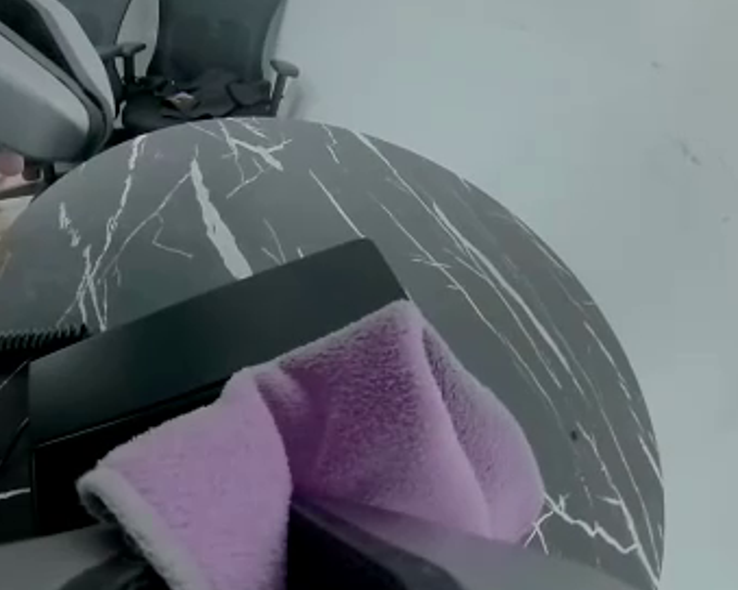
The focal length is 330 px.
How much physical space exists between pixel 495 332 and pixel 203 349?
0.995 ft

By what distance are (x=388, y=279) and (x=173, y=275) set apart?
0.17 metres

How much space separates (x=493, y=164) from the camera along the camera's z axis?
684mm

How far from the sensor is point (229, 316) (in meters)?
0.13

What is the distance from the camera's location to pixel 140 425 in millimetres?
106

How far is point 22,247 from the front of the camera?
0.538 ft

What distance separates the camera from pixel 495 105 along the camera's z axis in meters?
0.66

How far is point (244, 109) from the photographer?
107.8 centimetres

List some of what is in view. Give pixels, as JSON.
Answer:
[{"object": "purple cloth", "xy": [366, 416]}]

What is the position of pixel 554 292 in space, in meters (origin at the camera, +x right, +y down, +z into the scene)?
(0.274, -0.008, 0.488)

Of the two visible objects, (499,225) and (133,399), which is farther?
(499,225)

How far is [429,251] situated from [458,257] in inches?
1.69

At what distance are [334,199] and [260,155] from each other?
0.11 metres

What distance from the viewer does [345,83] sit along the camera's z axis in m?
0.99

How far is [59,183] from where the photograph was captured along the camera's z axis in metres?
0.22

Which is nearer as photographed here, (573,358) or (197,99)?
(573,358)

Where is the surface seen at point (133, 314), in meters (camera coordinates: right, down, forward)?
(-0.154, 0.010, 0.181)

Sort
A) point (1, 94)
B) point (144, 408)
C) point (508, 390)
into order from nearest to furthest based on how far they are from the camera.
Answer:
point (1, 94), point (144, 408), point (508, 390)
